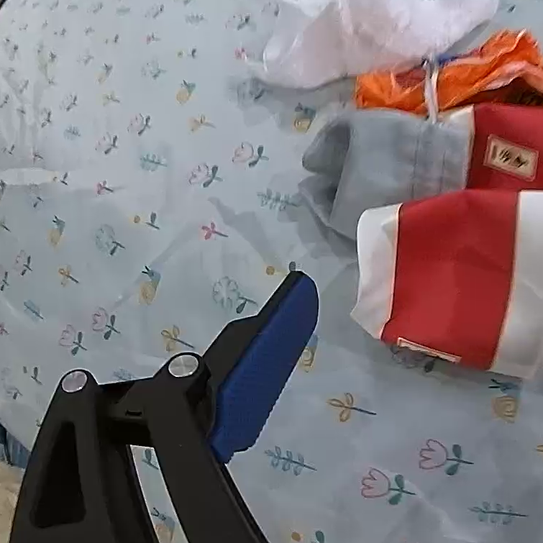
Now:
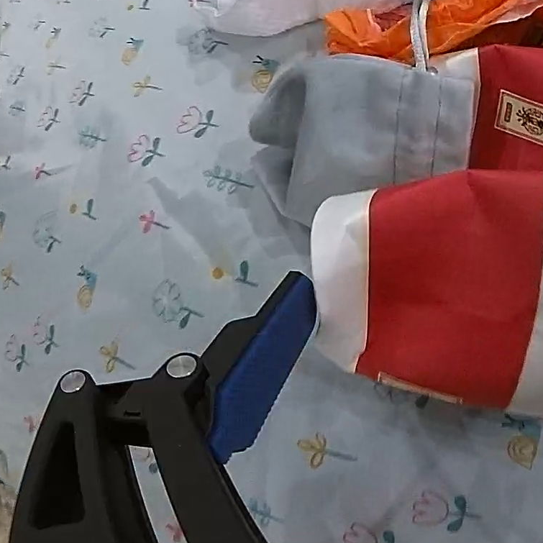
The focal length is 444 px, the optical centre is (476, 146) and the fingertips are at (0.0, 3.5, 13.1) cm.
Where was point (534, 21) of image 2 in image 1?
[515, 84]
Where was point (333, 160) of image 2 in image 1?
[369, 184]
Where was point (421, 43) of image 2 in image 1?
[433, 102]
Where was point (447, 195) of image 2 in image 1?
[451, 207]
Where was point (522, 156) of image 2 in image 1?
[503, 182]
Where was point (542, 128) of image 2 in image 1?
[518, 162]
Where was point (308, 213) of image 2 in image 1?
[350, 222]
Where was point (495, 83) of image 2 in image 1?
[485, 131]
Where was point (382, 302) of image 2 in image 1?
[404, 279]
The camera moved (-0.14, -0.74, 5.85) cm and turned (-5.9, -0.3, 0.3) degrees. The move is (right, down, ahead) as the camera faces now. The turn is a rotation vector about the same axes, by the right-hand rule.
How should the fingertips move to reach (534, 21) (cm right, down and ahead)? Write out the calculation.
In image 1: (515, 84)
Lens distortion: too large to triangulate
Depth: about 14.8 cm
Right of the camera = (x - centre x) * depth / focal length = (534 - 476) * 14.8 / 444 = 1.9 cm
Down from the camera = (y - centre y) * depth / focal length = (21 - 146) * 14.8 / 444 = -4.2 cm
Offset = (right, down, depth) - fingertips = (1.9, -4.2, 14.8) - (0.0, 3.5, 13.1) = (1.9, -7.7, 1.7) cm
Is that point where the fingertips would close? no
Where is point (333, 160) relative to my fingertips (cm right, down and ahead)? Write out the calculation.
In image 1: (369, 184)
Lens distortion: small
Corrected for the turn = (369, 184) rotated by (5.9, 0.3, -0.3) degrees = (372, 139)
Parallax in x = 372 - 333 = 39 px
Pixels from centre = 372 - 476 = -104 px
Depth = (focal length * move right - pixels from centre * move ahead) / parallax = (444 * (-0.14) - (-104) * 5.85) / 39 = (-62.16 - (-608.4)) / 39 = 546.24 / 39 = 14.0 cm
Right of the camera: about -4.7 cm
Down from the camera: about 0.5 cm
Offset = (right, down, depth) - fingertips = (-4.7, 0.5, 14.0) - (0.0, 3.5, 13.1) = (-4.7, -3.0, 0.9) cm
Is that point where the fingertips would close? no
